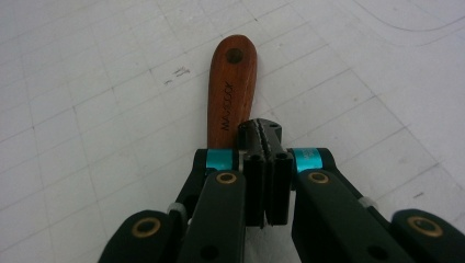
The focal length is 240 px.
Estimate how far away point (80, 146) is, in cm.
12.4
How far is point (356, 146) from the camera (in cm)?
10.7
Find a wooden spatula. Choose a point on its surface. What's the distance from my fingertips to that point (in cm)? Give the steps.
Where the fingertips would meet: pixel (251, 145), depth ~ 11.2 cm
Wooden spatula: pixel (230, 91), depth ~ 9.8 cm
Forward = object depth - fingertip depth = 9.8 - 11.2 = -1.4 cm
Right of the fingertips ~ -0.9 cm
Down from the fingertips ~ -2.3 cm
Straight-line distance = sqrt(forward**2 + right**2 + down**2) = sqrt((-1.4)**2 + (-0.9)**2 + (-2.3)**2) = 2.8 cm
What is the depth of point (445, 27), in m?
0.127
